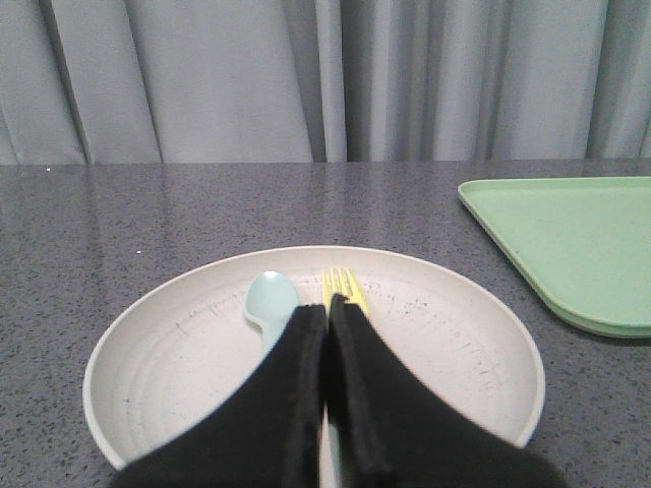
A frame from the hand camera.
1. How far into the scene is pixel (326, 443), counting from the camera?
16.7 centimeters.
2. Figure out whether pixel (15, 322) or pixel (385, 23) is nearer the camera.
Pixel (15, 322).
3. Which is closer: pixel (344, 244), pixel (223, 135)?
Pixel (344, 244).
